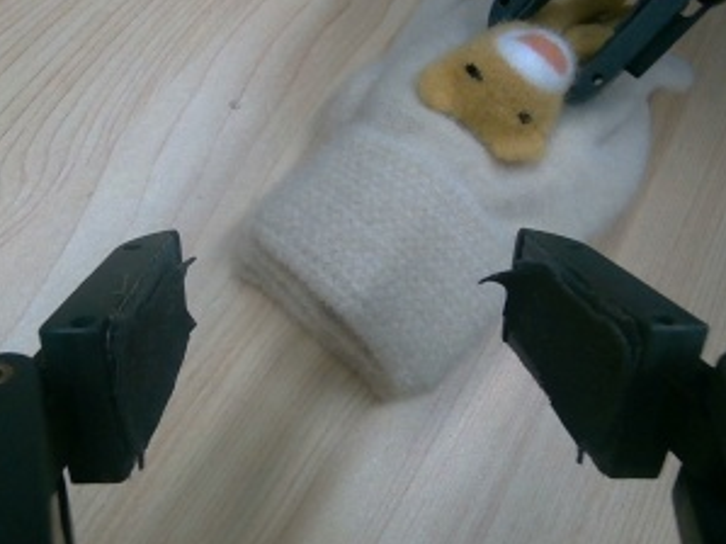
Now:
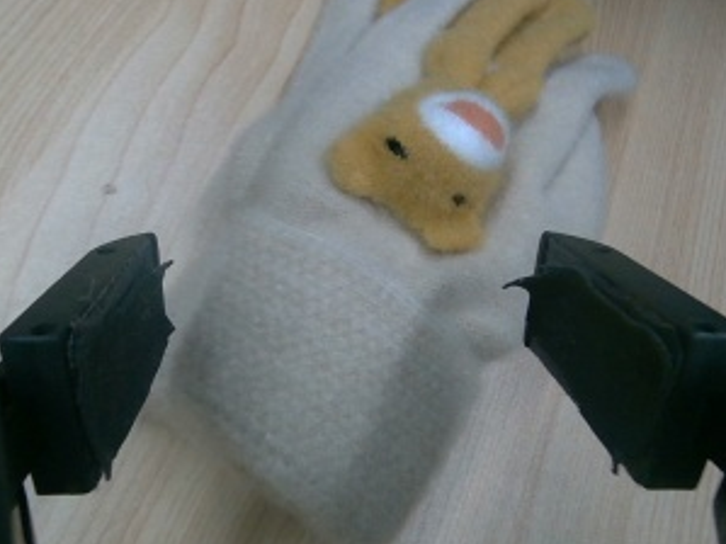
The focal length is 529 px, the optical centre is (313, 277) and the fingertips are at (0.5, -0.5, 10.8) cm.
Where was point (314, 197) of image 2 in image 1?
[406, 113]
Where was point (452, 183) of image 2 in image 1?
[518, 101]
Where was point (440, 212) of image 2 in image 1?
[508, 127]
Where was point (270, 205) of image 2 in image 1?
[372, 120]
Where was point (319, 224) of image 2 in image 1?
[409, 136]
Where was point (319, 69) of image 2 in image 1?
[419, 30]
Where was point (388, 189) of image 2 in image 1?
[465, 106]
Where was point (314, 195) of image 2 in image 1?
[406, 111]
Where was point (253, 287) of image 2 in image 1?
[356, 177]
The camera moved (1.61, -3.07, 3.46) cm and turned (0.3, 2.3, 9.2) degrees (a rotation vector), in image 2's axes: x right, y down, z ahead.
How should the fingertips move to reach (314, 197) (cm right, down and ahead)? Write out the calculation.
In image 1: (406, 113)
Lens distortion: small
Corrected for the turn = (406, 113) rotated by (-0.3, -2.3, -9.2) degrees = (357, 106)
Disparity in y = 106 - 197 = -91 px
Pixels from centre = 106 - 277 = -171 px
Depth = (focal length * move down - pixels from centre * move ahead) / disparity = (529 * (-3.07) - (-171) * 3.46) / (-91) = (-1624.03 - (-591.66)) / (-91) = -1032.37 / (-91) = 11.3 cm
Right of the camera = (x - centre x) * depth / focal length = (314 - 313) * 11.3 / 529 = 0.0 cm
Down from the camera = (y - centre y) * depth / focal length = (197 - 277) * 11.3 / 529 = -1.7 cm
Offset = (right, down, depth) - fingertips = (0.0, -1.7, 11.3) - (0.5, -0.5, 10.8) = (-0.5, -1.2, 0.5) cm
Is that point where the fingertips would close? maybe
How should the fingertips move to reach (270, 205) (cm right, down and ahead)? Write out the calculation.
In image 1: (372, 120)
Lens distortion: small
Corrected for the turn = (372, 120) rotated by (-0.3, -2.3, -9.2) degrees = (325, 118)
Disparity in y = 118 - 205 = -87 px
Pixels from centre = 118 - 277 = -159 px
Depth = (focal length * move down - pixels from centre * move ahead) / disparity = (529 * (-3.07) - (-159) * 3.46) / (-87) = (-1624.03 - (-550.14)) / (-87) = -1073.89 / (-87) = 12.3 cm
Right of the camera = (x - centre x) * depth / focal length = (270 - 313) * 12.3 / 529 = -1.0 cm
Down from the camera = (y - centre y) * depth / focal length = (205 - 277) * 12.3 / 529 = -1.7 cm
Offset = (right, down, depth) - fingertips = (-1.0, -1.7, 12.3) - (0.5, -0.5, 10.8) = (-1.5, -1.2, 1.5) cm
Is that point where the fingertips would close? no
